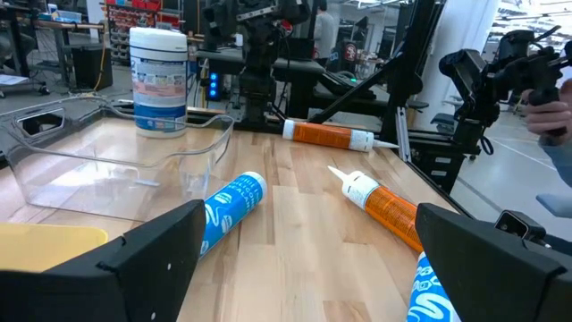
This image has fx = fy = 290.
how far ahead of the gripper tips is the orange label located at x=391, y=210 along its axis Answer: Estimated 24.9 cm.
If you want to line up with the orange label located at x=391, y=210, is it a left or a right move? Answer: Looks like right.
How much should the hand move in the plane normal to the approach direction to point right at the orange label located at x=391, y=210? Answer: Shift 12.8 cm right and 13.7 cm down.
